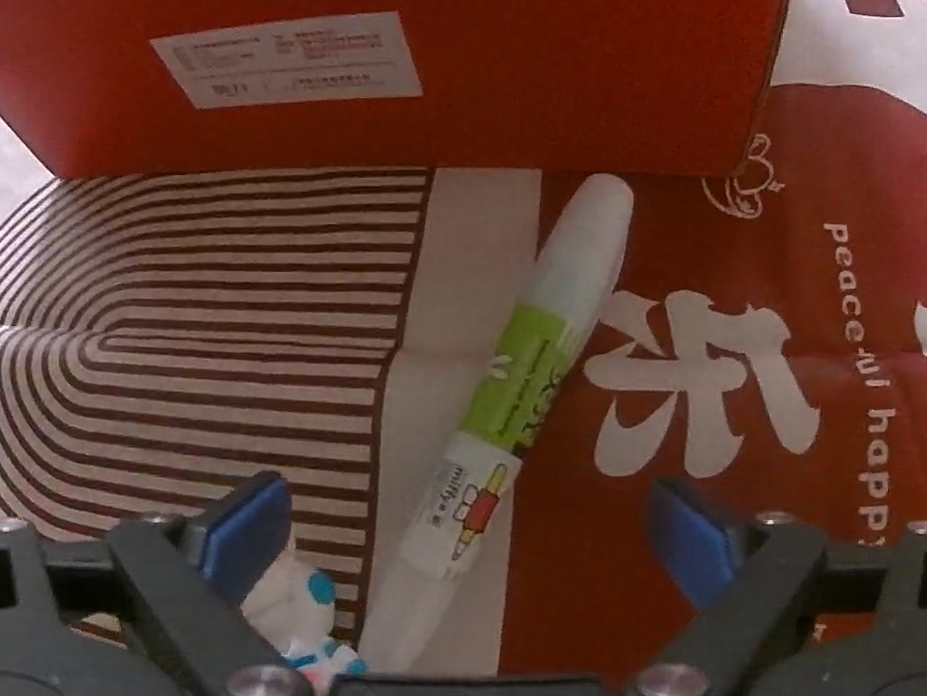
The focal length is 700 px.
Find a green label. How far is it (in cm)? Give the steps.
Pixel: (540, 356)
Opposite edges: (490, 442), (553, 315)
Apparent size = √((553 - 490)² + (442 - 315)²) = 142 px
Actual size ≈ 3.4 cm
Distance from the camera = focal length · actual size / apparent size = 700 · 3.4 / 142 = 16.8 cm
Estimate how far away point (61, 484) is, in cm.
19.6
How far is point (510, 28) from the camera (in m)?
0.167
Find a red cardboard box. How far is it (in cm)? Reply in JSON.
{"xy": [391, 60], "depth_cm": 18.4}
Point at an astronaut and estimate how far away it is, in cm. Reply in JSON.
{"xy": [300, 607], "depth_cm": 15.7}
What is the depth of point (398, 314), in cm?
20.7
